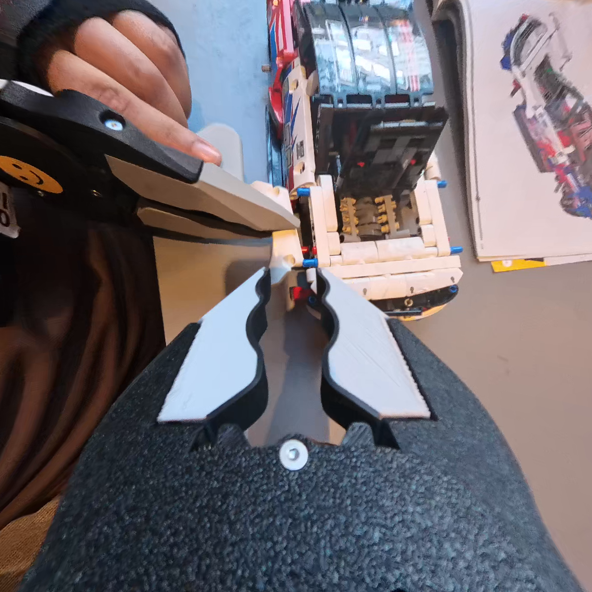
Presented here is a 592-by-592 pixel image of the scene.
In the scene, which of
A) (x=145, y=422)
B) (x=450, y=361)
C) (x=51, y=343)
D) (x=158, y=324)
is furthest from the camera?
(x=158, y=324)

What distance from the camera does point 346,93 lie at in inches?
5.94

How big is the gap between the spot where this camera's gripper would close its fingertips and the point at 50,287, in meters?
0.170

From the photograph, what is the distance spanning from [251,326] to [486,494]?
0.249 feet

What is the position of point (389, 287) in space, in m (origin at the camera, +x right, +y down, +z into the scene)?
(0.061, -0.005, 0.161)

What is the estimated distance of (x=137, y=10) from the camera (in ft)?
0.410

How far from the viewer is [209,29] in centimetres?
22.8

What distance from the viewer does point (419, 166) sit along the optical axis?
0.496 feet

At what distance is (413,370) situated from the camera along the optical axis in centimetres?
7.5

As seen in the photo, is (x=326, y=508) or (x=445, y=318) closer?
(x=326, y=508)

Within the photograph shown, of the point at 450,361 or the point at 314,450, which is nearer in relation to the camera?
the point at 314,450

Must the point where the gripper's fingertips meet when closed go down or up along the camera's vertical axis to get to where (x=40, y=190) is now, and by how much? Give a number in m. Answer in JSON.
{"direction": "up", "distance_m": 0.046}

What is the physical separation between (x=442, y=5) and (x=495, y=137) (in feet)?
0.455

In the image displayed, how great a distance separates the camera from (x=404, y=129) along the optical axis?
12.7 cm

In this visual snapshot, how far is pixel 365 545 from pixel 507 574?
0.021 meters

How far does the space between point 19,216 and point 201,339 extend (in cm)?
18.8

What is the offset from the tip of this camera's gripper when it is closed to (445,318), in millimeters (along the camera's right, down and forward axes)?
(126, 33, 56)

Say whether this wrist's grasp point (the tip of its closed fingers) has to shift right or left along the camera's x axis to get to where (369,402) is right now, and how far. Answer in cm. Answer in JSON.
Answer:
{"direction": "right", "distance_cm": 2.0}

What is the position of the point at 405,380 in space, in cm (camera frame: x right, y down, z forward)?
(3.2, 2.5, 7.2)

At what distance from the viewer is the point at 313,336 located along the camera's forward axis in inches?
7.78

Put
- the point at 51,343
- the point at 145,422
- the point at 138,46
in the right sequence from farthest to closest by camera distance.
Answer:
1. the point at 51,343
2. the point at 138,46
3. the point at 145,422

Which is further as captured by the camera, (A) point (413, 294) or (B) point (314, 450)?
(A) point (413, 294)

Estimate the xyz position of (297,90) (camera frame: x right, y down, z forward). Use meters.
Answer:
(0.001, -0.145, 0.175)

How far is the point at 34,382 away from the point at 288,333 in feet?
0.562

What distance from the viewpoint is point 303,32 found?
0.167 meters

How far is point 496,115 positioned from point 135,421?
13.24 inches

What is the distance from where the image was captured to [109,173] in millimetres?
123
